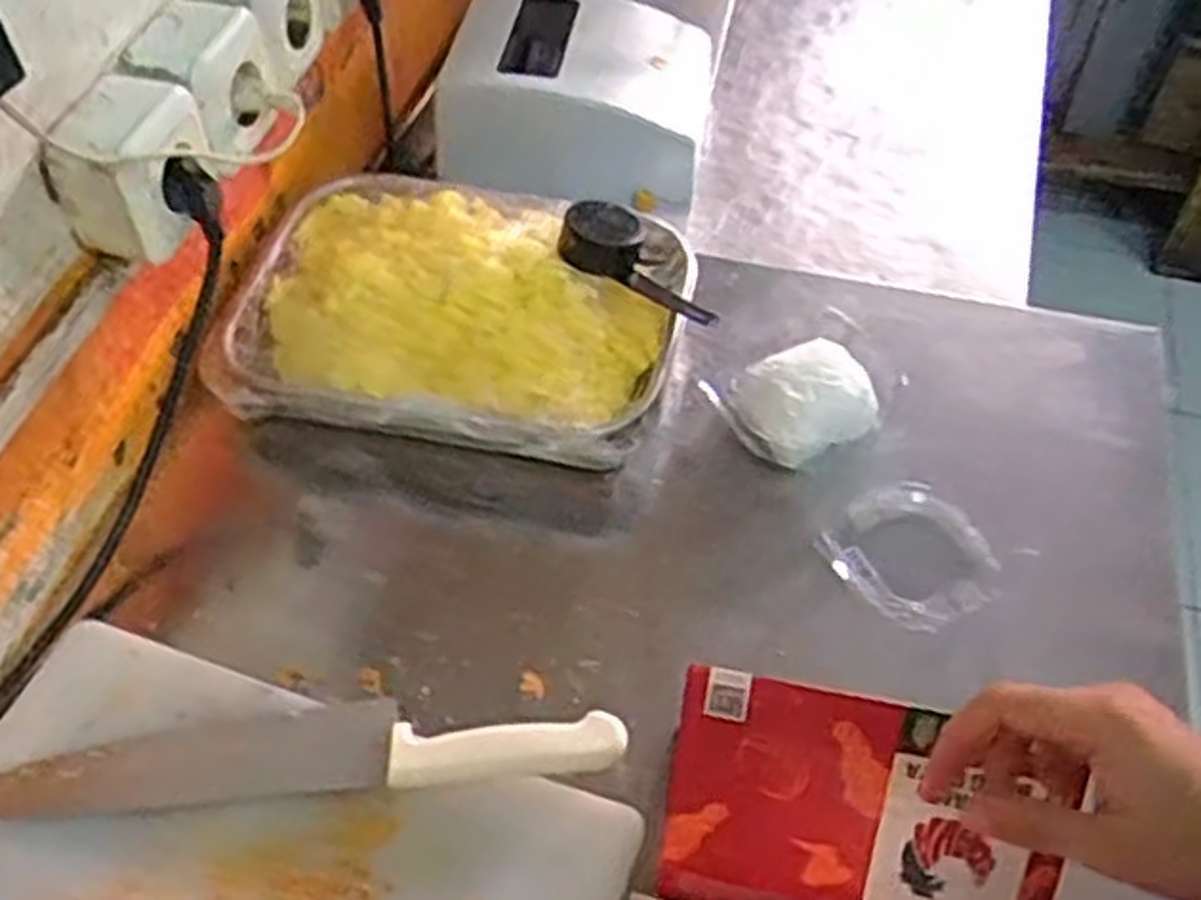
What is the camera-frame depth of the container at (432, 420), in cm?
78.9
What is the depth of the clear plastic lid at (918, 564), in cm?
70.2
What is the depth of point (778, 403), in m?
0.739
